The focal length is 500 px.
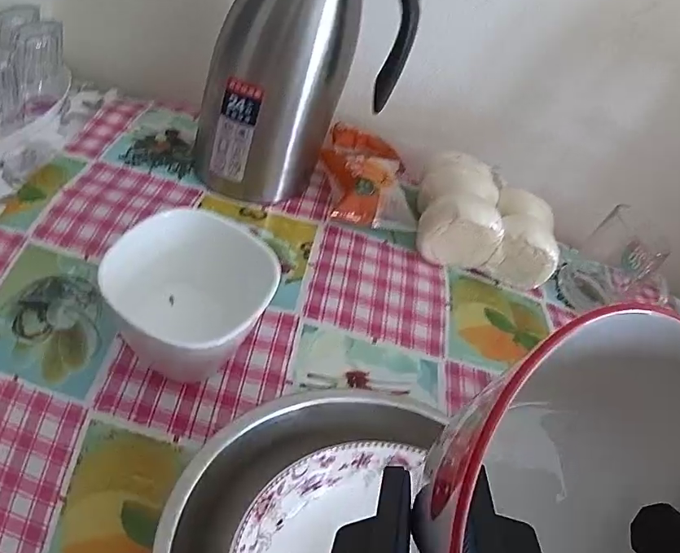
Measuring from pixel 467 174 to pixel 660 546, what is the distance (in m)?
0.421

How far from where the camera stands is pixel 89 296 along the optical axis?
13.69 inches

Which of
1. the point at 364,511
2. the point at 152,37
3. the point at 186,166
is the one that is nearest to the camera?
the point at 364,511

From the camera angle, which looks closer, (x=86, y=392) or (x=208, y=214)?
(x=86, y=392)

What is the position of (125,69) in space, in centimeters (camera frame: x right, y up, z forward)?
(-28.1, 26.9, 56.1)

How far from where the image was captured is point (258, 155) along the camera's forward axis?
1.450ft

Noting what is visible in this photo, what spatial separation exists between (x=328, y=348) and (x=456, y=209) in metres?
0.178

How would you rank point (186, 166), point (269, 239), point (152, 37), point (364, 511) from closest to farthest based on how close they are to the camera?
point (364, 511) → point (269, 239) → point (186, 166) → point (152, 37)

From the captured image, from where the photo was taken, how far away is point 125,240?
1.025ft

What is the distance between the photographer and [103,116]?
1.676ft

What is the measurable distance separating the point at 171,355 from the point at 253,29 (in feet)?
0.874

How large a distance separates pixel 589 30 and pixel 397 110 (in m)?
0.245

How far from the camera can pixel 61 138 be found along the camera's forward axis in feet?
1.541

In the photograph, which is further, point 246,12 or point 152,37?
point 152,37

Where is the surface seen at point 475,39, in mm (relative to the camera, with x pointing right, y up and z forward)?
(139, 272, 505)

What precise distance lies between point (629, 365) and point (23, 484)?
31.5cm

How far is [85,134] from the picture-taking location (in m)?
0.483

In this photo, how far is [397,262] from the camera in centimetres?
46.8

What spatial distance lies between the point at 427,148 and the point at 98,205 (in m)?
0.385

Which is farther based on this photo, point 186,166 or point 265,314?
point 186,166

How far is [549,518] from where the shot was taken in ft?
0.454

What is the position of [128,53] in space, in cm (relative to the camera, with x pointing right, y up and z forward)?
(-27.5, 28.6, 55.0)

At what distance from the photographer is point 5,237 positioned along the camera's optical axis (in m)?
0.359
